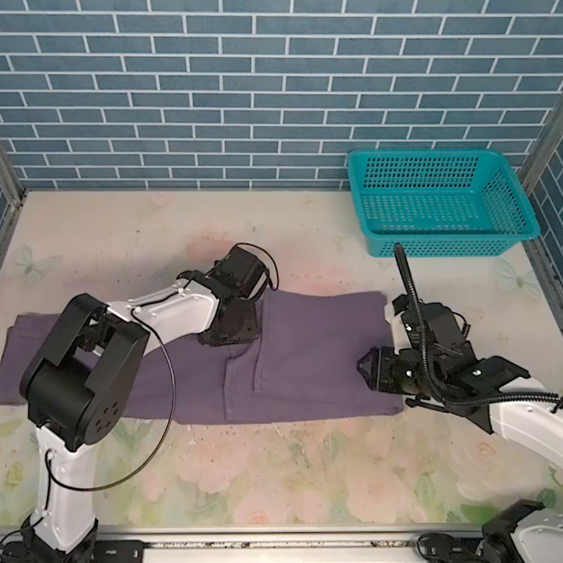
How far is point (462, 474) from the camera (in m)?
0.844
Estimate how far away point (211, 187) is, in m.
1.272
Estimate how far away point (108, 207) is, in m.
1.212
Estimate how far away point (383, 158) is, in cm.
118.9
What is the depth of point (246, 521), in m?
0.795
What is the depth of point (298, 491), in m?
0.825
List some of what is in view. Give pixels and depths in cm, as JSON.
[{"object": "teal plastic basket", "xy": [456, 202], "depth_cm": 122.5}]
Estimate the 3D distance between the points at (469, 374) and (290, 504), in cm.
36.5
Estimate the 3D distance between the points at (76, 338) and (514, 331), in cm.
84.5
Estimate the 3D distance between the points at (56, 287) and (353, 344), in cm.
60.5
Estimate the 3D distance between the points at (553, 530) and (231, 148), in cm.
87.6
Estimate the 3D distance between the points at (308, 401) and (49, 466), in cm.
45.1
